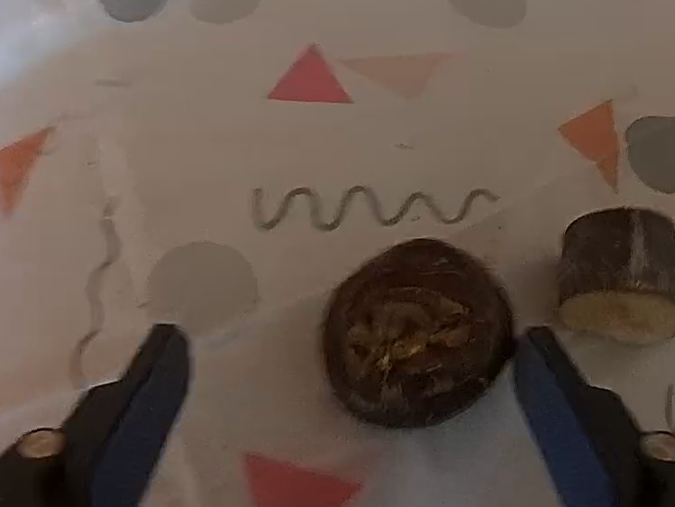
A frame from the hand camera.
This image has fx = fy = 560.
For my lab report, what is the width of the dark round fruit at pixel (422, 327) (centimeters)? 4.4 centimeters
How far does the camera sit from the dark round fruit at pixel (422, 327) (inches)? 4.5 inches
